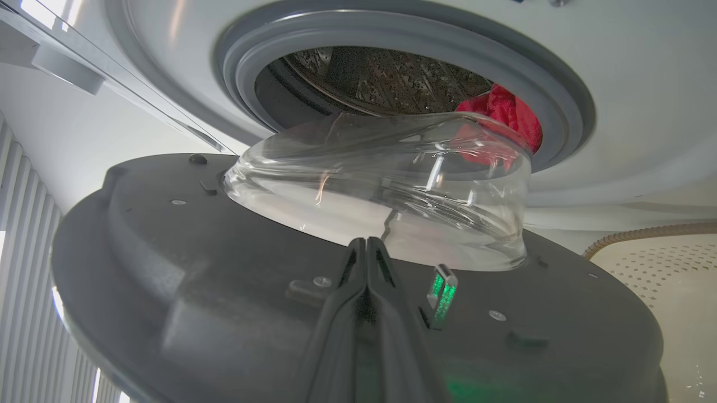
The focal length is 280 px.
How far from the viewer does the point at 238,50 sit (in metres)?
0.177

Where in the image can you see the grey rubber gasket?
[392,31]

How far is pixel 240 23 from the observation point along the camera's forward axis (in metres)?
0.153

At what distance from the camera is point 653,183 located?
23.6 centimetres

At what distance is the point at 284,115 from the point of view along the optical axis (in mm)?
292

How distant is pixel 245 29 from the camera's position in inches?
6.19

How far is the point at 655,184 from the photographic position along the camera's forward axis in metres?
0.237

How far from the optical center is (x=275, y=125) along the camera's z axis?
0.951ft

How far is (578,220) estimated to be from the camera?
1.302 feet

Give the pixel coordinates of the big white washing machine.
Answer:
(616, 84)

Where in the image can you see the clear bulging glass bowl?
(381, 184)

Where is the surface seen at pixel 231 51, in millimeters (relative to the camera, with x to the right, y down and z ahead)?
(-83, -113, 178)

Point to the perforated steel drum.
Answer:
(387, 78)
